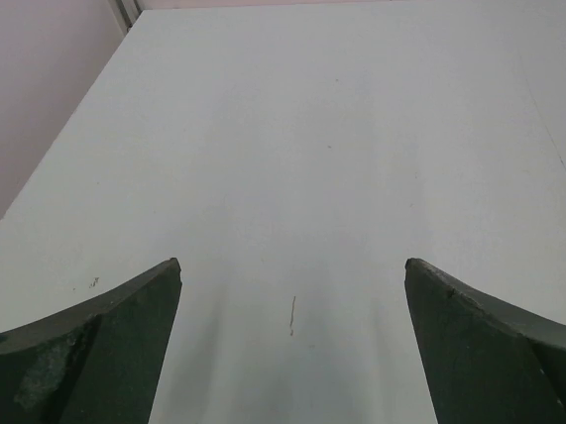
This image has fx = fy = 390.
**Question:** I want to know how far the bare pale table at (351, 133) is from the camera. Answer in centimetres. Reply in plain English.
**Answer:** The bare pale table at (351, 133) is at a depth of 32.7 centimetres.

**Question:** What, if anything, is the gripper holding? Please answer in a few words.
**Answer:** Nothing at all

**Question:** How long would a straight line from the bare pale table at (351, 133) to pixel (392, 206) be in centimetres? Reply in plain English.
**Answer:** A string stretched from the bare pale table at (351, 133) to pixel (392, 206) would measure 8.4 centimetres.

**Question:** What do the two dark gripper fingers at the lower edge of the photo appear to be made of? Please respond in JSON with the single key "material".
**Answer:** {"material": "plastic or rubber"}

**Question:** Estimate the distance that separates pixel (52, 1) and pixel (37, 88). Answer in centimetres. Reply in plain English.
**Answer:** The distance from pixel (52, 1) to pixel (37, 88) is 9.9 centimetres.

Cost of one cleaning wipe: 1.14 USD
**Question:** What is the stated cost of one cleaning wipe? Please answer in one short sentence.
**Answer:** The stated cost of one cleaning wipe is 1.14 USD.

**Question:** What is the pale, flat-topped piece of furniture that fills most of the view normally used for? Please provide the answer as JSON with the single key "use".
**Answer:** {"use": "supporting objects placed on its surface"}

